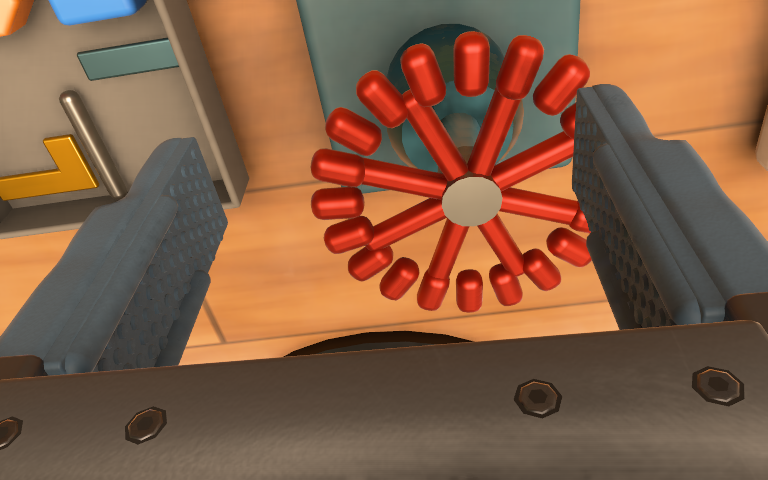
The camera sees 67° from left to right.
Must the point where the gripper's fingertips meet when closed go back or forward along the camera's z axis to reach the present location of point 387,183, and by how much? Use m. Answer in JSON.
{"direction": "forward", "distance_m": 0.038}

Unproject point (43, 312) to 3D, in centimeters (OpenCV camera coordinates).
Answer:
(-5.8, 1.2, 9.9)

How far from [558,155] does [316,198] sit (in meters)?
0.079

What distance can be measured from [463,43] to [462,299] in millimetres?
98

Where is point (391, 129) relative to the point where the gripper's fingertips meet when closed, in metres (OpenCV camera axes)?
(0.002, -0.024, 0.085)

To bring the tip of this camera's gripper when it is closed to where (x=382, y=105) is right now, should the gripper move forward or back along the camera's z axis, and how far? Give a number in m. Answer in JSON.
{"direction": "forward", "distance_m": 0.019}

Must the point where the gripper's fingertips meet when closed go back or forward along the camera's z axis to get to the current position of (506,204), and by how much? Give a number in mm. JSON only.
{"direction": "forward", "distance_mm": 43}

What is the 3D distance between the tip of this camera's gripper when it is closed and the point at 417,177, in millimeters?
40

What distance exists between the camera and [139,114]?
29.1 cm

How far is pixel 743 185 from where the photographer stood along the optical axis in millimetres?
328

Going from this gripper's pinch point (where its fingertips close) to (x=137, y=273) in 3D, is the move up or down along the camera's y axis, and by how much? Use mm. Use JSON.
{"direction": "down", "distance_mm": 27}

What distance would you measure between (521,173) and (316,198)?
0.222ft

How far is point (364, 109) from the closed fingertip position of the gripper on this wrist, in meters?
0.129

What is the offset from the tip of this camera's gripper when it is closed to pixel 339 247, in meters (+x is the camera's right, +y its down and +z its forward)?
(-0.016, 0.023, 0.052)

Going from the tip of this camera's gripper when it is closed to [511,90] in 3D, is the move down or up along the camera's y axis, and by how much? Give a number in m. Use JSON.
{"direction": "up", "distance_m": 0.023}

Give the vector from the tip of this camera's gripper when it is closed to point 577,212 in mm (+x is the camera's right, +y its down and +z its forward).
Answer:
(65, 11, 46)

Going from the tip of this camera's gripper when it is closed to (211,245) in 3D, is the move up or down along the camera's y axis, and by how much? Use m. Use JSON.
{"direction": "down", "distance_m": 0.022}

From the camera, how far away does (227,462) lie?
6.0 centimetres

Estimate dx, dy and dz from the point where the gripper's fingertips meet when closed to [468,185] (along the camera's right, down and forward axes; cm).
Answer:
(2.7, 0.3, 3.6)

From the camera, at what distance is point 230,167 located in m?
0.289
